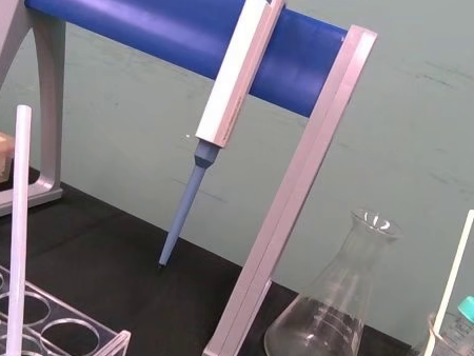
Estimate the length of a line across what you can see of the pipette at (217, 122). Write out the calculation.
Physical span ≈ 2.4 cm
Opposite edges: (202, 117), (232, 128)
Apparent span = √((232 − 202)² + (128 − 117)²) = 32 px
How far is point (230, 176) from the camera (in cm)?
75.4
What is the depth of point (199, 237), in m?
0.816
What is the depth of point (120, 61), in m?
0.746
